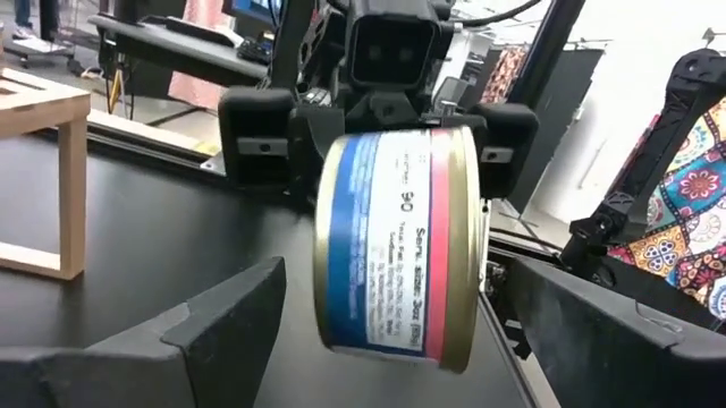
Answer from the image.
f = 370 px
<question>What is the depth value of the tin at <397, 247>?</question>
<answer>about 0.100m</answer>
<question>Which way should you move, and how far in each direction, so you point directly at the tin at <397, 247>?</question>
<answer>left: 0.002m; up: 0.011m</answer>
